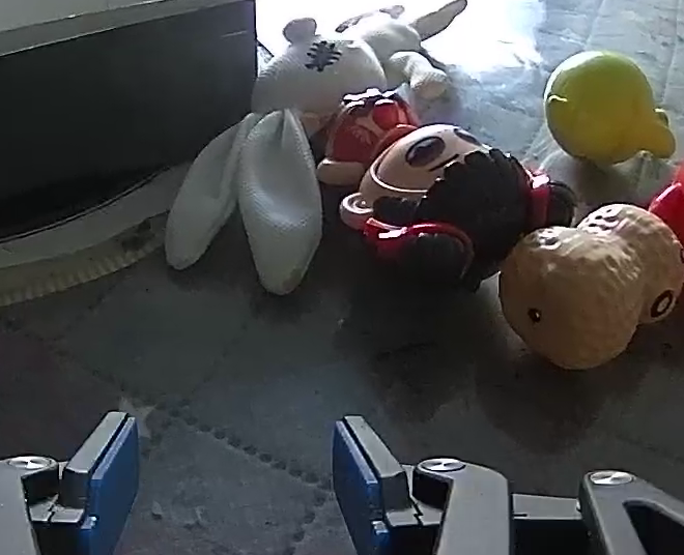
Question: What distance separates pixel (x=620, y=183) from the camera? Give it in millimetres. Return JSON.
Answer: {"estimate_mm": 319}

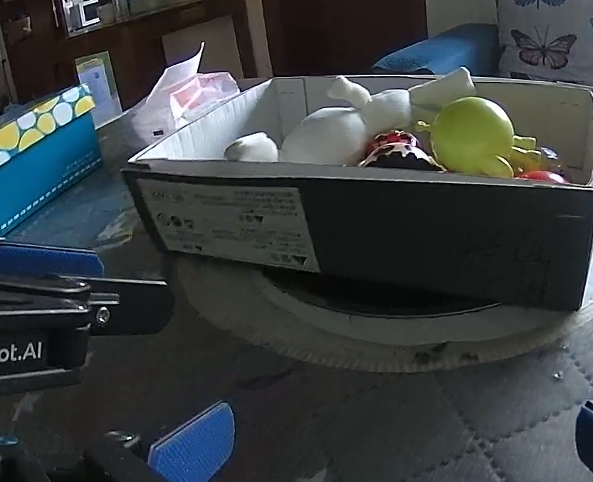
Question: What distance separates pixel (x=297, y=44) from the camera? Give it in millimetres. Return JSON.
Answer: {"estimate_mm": 2617}

